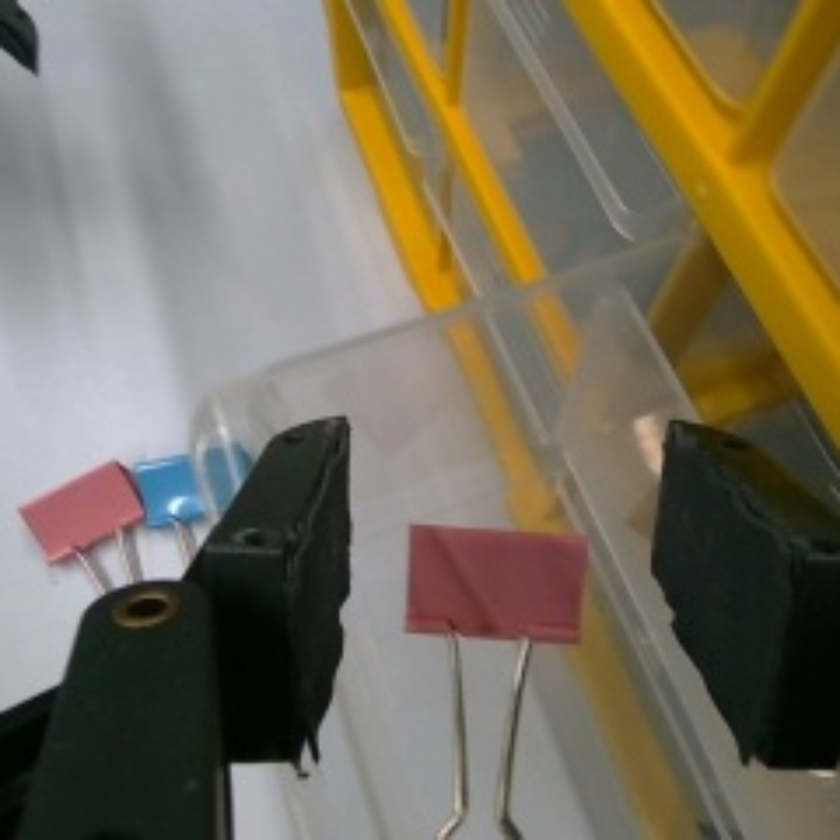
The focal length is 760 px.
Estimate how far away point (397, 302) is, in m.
0.37
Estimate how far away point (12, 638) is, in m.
0.30
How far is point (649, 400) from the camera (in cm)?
14.0
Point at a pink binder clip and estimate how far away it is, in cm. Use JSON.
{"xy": [89, 512], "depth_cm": 30.3}
